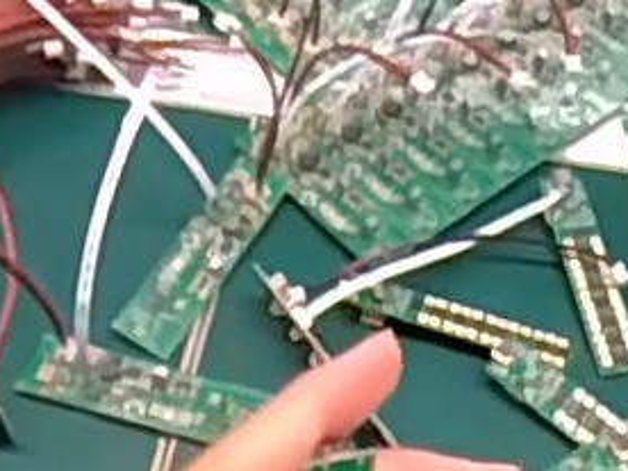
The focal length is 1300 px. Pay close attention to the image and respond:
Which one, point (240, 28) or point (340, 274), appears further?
point (240, 28)

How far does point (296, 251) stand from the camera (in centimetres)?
47.6

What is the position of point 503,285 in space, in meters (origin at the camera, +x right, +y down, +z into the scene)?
(0.069, 0.018, 0.469)

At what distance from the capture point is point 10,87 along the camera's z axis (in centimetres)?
51.2

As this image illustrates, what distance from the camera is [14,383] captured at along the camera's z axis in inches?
17.44

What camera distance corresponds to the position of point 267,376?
44.5 cm

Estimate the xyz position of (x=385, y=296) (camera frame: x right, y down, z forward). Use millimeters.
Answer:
(25, 22, 458)

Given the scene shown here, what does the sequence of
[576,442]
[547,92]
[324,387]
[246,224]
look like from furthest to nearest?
[547,92], [246,224], [576,442], [324,387]

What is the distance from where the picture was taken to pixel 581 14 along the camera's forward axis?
554 millimetres

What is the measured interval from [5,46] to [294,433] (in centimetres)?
33.4

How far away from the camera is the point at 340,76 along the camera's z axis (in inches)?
20.34

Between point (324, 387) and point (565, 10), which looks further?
point (565, 10)

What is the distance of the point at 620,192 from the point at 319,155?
11.7 cm

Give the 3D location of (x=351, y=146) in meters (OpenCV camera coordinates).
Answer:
(0.015, -0.034, 0.503)

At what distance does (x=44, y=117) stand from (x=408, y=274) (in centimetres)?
15.9

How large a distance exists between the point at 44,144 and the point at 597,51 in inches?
9.06

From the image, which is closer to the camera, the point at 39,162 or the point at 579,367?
the point at 579,367

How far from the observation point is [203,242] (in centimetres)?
47.4

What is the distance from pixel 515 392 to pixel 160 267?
0.13 metres

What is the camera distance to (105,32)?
516mm

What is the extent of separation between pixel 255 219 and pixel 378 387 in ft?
0.86

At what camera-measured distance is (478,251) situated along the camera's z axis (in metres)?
0.48

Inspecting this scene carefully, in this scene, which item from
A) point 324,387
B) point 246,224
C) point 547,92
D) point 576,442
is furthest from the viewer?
point 547,92
